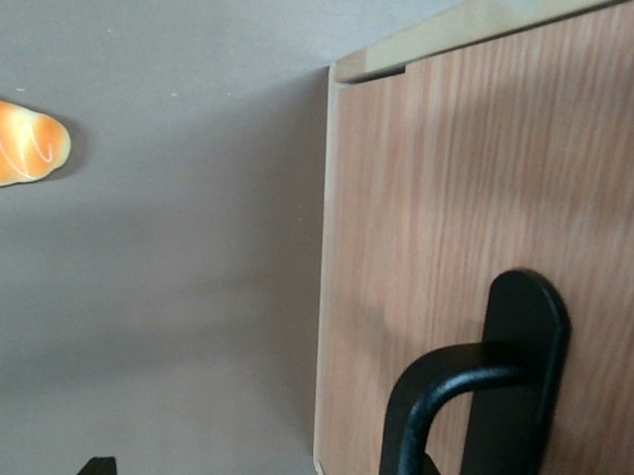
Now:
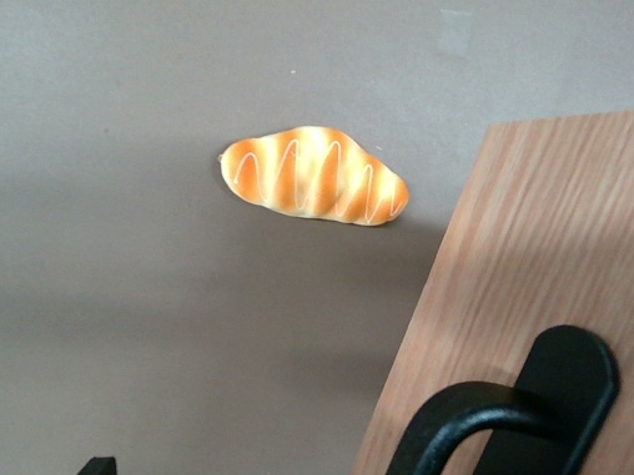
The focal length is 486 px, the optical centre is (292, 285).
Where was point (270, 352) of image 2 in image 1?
[12, 340]
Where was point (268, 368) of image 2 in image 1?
[19, 356]
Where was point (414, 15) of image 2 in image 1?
out of view
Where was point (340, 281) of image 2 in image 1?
[50, 246]
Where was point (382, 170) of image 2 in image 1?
[10, 114]
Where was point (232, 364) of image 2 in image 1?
out of view
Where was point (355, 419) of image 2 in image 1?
[139, 381]
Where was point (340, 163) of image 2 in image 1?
out of view
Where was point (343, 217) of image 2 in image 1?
out of view
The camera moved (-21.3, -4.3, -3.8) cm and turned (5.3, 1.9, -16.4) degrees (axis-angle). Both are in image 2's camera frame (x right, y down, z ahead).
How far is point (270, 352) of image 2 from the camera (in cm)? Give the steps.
In image 1: (12, 340)
Lens distortion: small
Corrected for the turn = (12, 340) rotated by (-5.3, -1.9, 16.4) degrees = (-23, 301)
Shift in x = -23 - 270 = -293 px
Pixels from centre = -23 - 292 = -315 px
Depth = (focal length · move right - pixels from centre · move ahead) / shift = (486 · (-21.3) - (-315) · (-3.8)) / (-293) = (-10351.8 - 1197) / (-293) = -11548.8 / (-293) = 39.4 cm
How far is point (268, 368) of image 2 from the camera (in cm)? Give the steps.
In image 1: (19, 356)
Lens distortion: small
Corrected for the turn = (19, 356) rotated by (-5.3, -1.9, 16.4) degrees = (-21, 318)
Shift in x = -21 - 268 = -289 px
Pixels from centre = -21 - 292 = -313 px
Depth = (focal length · move right - pixels from centre · move ahead) / shift = (486 · (-21.3) - (-313) · (-3.8)) / (-289) = (-10351.8 - 1189.4) / (-289) = -11541.2 / (-289) = 39.9 cm
